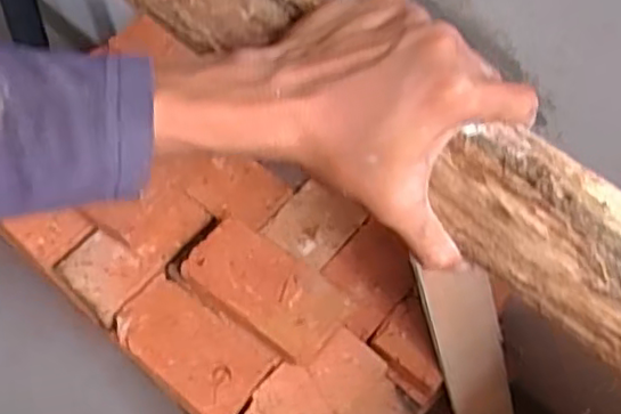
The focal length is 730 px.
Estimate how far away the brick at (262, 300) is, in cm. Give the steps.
Edges: (200, 242), (332, 338)
Real size ≈ 19.9 cm
Size in pixels = √((332 − 200)² + (338 − 242)²) = 163 px
Distance = focal length × real size / size in pixels = 730 × 19.9 / 163 = 89.1 cm
